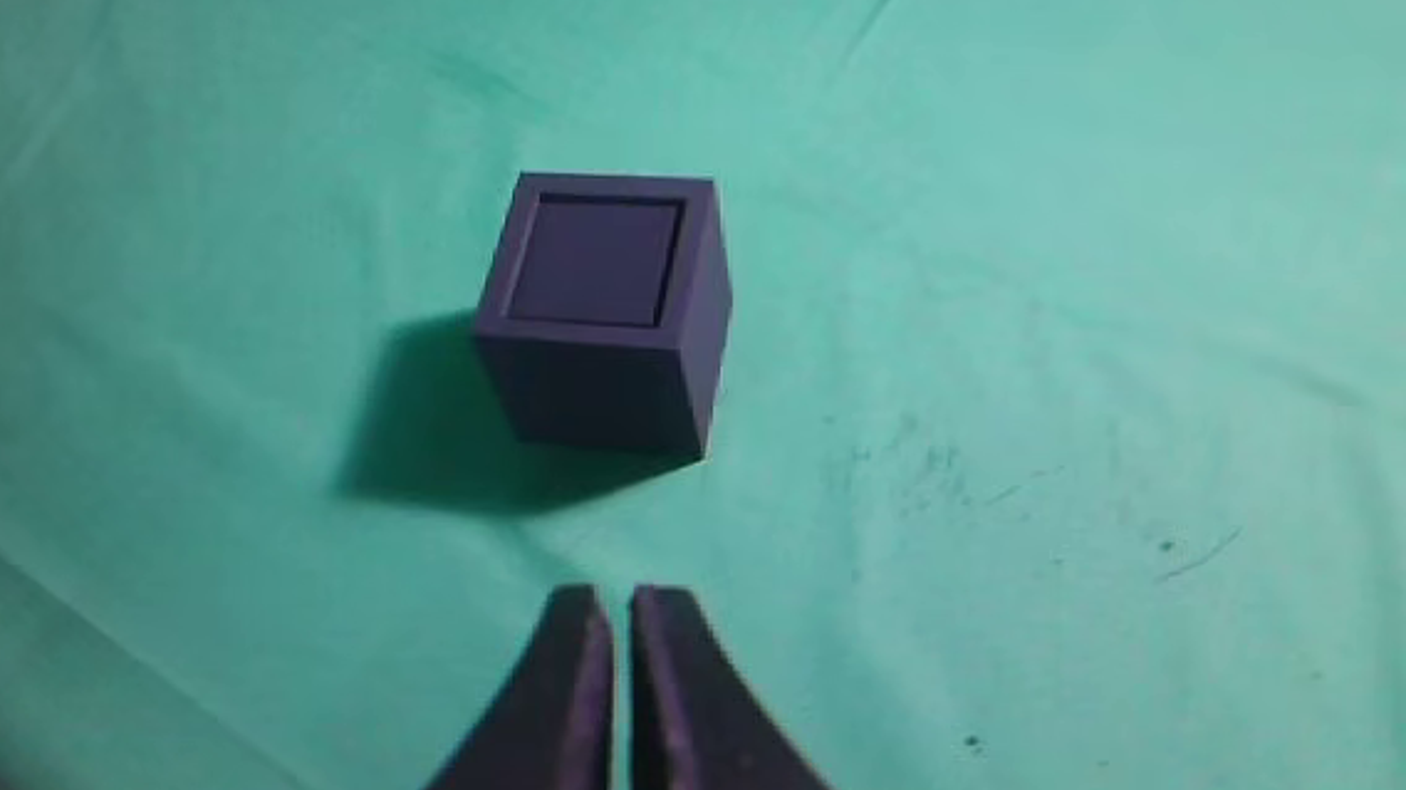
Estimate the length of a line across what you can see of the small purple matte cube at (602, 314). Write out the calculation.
True size ≈ 10.8 cm
Opposite edges: (590, 447), (615, 176)
Apparent size = sqrt((615 - 590)^2 + (447 - 176)^2) = 272 px
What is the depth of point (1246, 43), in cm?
55.9
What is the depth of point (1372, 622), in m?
0.41
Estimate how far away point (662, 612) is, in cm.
10.8
